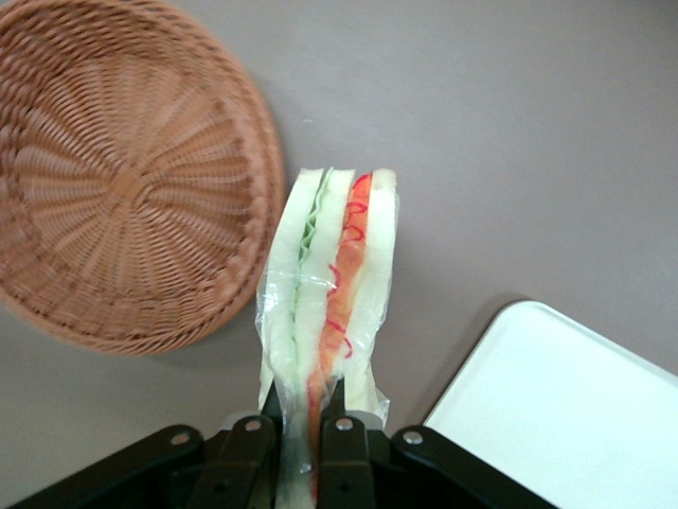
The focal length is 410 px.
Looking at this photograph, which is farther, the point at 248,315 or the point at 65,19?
the point at 248,315

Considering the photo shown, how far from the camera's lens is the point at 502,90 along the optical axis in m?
0.355

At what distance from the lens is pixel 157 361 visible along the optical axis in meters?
0.427

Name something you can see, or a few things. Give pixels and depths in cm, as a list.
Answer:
- cream tray (573, 415): 41.5 cm
- reddish-brown wicker basket (117, 180): 37.1 cm
- sandwich (335, 285): 15.0 cm

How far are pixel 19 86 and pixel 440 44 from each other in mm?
358

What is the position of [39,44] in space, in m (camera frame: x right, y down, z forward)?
(-0.242, -0.173, 0.328)

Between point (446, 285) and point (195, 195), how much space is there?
249 mm

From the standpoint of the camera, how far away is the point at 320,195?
180 mm

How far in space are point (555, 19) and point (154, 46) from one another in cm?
33.2

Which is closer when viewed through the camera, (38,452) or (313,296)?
(313,296)

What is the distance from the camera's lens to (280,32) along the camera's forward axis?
13.86 inches

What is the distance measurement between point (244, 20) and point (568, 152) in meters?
0.306

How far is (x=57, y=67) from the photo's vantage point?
34.7 centimetres

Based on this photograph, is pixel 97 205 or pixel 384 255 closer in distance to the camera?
pixel 384 255

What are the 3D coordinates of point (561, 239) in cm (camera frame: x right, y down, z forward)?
(20.5, -1.9, 38.1)

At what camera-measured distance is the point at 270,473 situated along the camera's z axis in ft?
0.361

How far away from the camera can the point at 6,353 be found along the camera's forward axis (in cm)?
43.3

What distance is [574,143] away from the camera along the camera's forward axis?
36.2 cm
